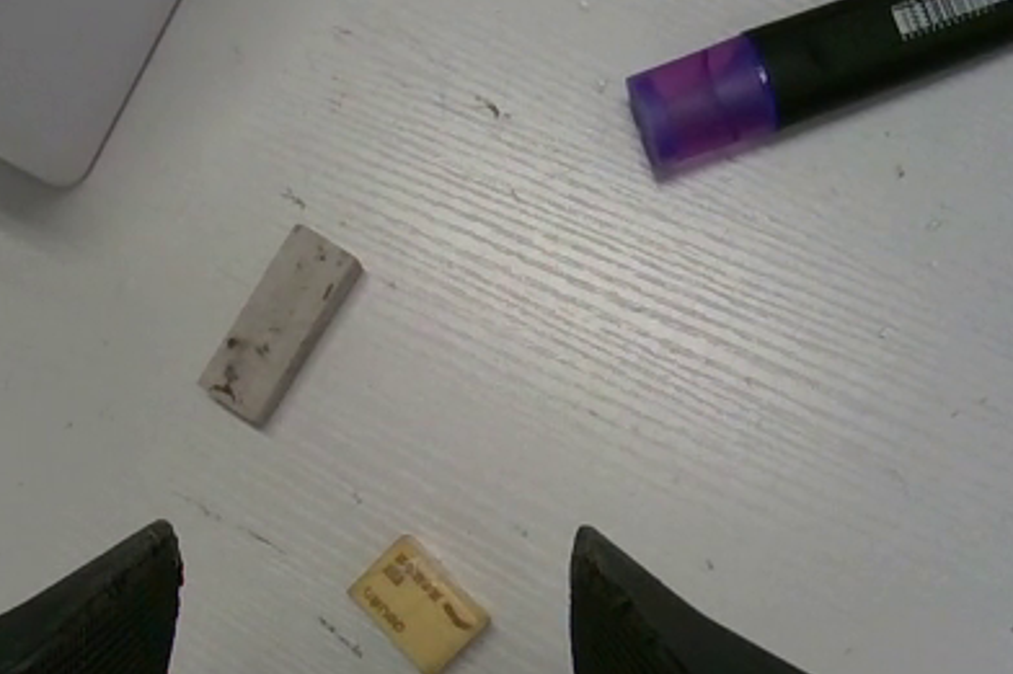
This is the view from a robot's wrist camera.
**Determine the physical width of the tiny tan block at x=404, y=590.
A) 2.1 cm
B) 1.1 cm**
A

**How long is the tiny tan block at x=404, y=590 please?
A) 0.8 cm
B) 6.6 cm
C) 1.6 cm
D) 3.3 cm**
D

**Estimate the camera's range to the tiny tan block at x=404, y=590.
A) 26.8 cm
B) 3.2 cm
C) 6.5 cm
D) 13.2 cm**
A

